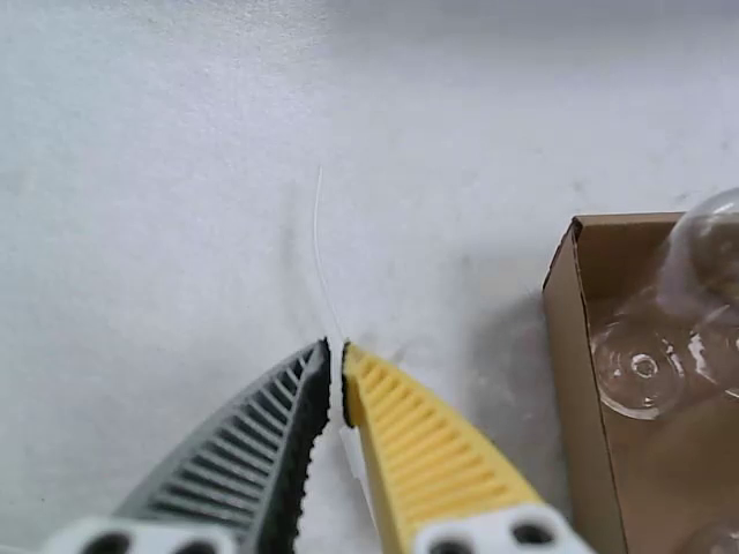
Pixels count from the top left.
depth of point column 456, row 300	20.9 centimetres
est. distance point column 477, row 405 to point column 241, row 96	18.8 centimetres
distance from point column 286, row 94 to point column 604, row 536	23.0 centimetres
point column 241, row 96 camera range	26.4 centimetres
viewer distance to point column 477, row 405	19.0 centimetres
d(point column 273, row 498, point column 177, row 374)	13.0 centimetres
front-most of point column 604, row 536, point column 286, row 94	point column 604, row 536
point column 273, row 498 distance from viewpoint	8.2 centimetres
